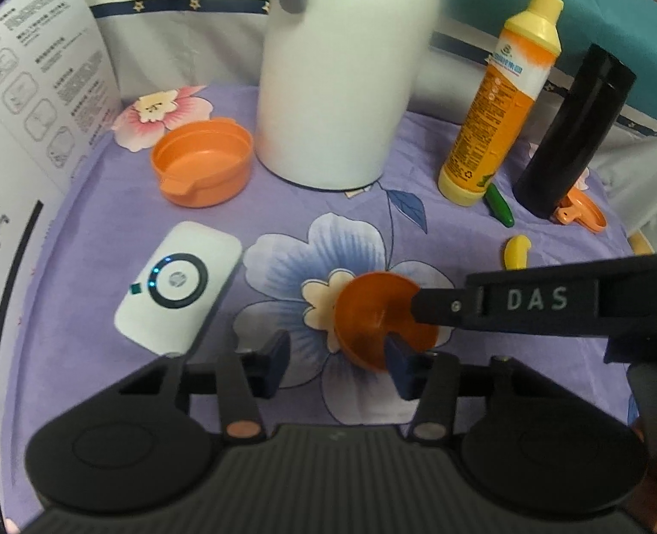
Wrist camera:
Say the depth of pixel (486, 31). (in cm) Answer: 25.8 cm.
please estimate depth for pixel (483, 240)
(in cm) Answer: 28.3 cm.
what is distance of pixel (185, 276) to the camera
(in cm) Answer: 19.5 cm.
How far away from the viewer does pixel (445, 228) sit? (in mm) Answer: 284 mm.
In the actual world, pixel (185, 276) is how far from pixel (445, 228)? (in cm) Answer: 22.7 cm.
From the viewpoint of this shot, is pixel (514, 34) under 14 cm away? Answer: No.
